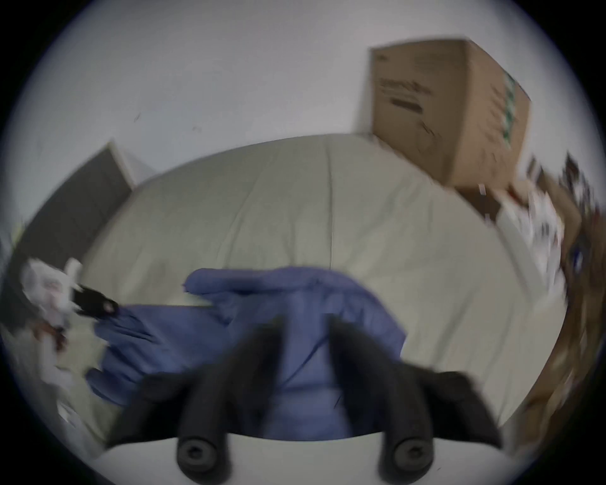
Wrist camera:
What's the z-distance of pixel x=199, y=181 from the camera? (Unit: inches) 22.1 in.
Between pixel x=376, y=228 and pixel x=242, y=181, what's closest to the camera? Pixel x=376, y=228.
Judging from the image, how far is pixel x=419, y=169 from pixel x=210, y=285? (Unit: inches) 26.2 in.
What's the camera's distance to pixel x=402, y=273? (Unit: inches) 10.2 in.
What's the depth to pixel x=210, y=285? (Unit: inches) 9.0 in.
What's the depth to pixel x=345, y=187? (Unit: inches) 16.6 in.
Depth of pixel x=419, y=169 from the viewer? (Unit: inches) 19.4 in.
